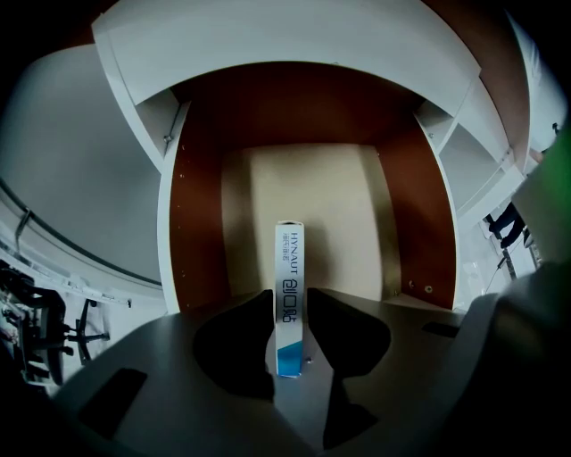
From this vantage point, how far off is the open drawer located at [193, 223]? around 117 millimeters
Taking depth into account, what's the distance between the open drawer located at [193, 223] and pixel [249, 248]? around 86 millimeters
Using depth, how far is pixel [207, 175] from pixel [188, 195]? around 53 millimeters
Which one is more in the foreground, pixel [188, 195] or pixel [375, 122]? pixel [188, 195]
Depth of pixel [246, 277] from the viewer? around 182 millimeters
